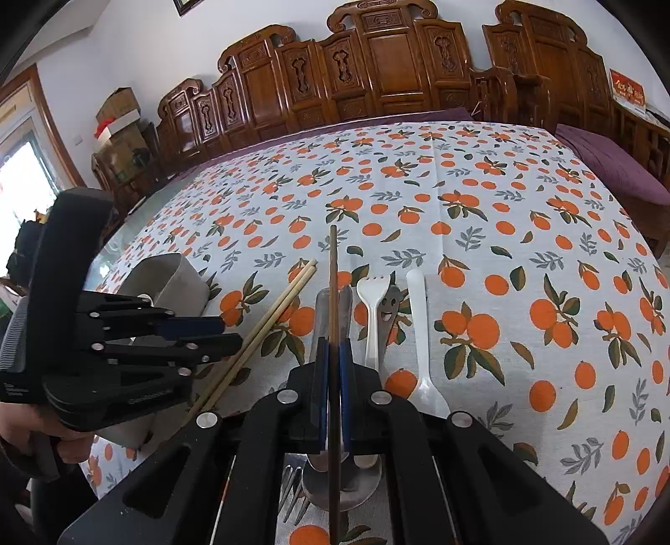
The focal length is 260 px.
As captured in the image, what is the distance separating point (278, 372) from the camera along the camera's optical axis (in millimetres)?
179

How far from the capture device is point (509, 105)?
0.411 meters

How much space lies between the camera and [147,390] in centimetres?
8.7

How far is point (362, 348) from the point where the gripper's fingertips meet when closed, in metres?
0.050

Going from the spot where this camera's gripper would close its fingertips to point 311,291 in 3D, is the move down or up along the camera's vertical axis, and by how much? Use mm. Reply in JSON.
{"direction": "up", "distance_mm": 29}

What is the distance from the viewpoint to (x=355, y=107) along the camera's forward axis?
1014 millimetres

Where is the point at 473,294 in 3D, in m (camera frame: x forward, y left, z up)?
(0.176, -0.106, -0.008)

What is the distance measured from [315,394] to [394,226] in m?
0.207

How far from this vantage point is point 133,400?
3.15 inches

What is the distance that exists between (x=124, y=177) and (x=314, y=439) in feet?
7.149

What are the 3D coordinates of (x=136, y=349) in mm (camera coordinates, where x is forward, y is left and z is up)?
(107, 107, -36)

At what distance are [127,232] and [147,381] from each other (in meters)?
0.809

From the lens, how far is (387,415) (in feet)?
0.233

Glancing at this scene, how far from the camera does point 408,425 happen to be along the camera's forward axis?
65mm

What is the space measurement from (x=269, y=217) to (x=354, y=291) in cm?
19.0

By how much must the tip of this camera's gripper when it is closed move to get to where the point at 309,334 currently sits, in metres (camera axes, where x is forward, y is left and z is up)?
(0.066, 0.020, -0.003)

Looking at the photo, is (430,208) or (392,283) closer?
(392,283)

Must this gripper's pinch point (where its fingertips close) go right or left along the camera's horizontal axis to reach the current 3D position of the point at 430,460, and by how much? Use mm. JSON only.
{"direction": "right", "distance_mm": 24}

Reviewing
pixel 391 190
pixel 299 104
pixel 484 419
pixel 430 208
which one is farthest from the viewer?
pixel 299 104

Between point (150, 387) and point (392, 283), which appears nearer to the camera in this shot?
point (150, 387)

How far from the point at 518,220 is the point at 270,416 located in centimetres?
27.5

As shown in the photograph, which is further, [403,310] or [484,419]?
[403,310]

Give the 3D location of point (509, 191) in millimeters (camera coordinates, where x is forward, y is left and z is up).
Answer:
(245, -213, 111)

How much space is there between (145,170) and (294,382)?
211.1 centimetres

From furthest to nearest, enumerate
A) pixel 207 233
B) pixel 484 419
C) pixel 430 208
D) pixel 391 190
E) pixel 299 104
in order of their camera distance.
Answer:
pixel 299 104 > pixel 207 233 > pixel 391 190 > pixel 430 208 > pixel 484 419

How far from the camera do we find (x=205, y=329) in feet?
0.601

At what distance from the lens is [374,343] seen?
16.6 cm
